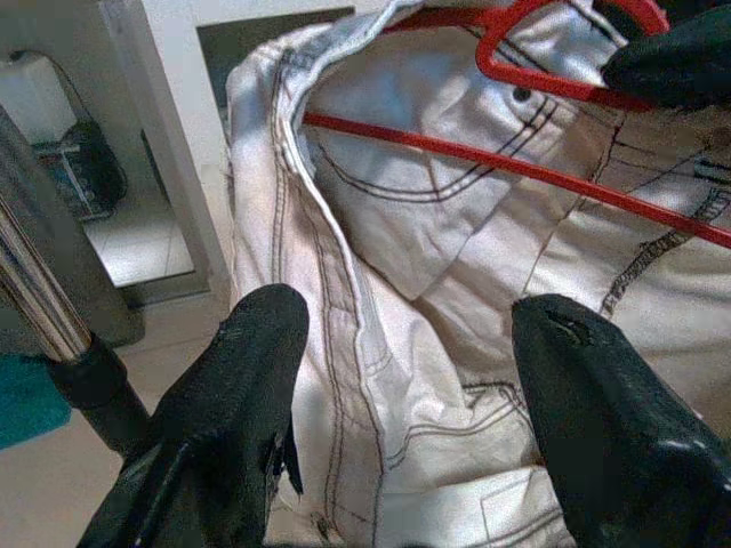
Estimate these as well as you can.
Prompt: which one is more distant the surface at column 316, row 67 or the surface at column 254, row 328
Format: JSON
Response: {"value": "surface at column 316, row 67"}

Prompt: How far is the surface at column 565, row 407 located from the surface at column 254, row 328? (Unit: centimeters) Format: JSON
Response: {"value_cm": 5.5}

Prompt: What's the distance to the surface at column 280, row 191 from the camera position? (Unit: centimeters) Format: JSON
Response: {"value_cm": 22.3}

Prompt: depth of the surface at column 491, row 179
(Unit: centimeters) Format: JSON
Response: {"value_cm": 25.2}

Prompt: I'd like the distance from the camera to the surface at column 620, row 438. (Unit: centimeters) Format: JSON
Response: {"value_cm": 6.3}

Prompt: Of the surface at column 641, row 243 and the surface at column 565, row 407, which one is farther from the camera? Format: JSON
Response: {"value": "surface at column 641, row 243"}

